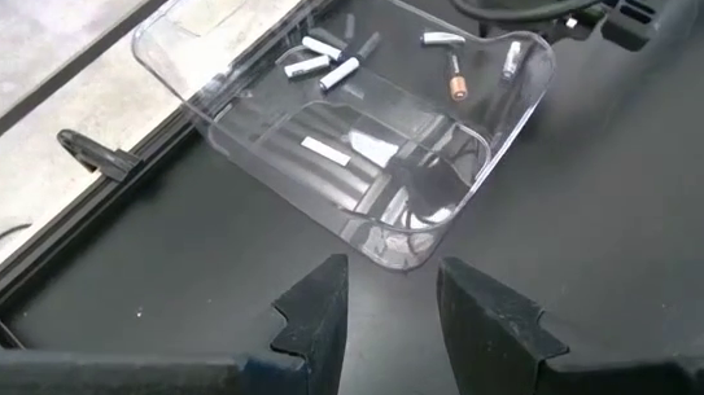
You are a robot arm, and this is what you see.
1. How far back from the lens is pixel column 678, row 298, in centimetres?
29.2 cm.
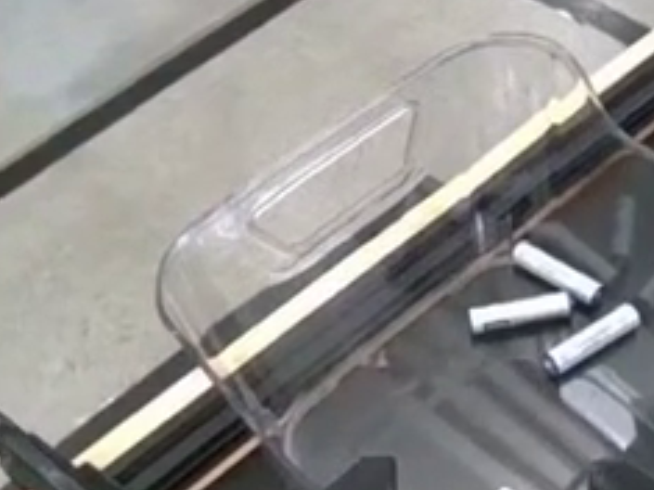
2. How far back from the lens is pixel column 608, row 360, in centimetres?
35.7 cm.
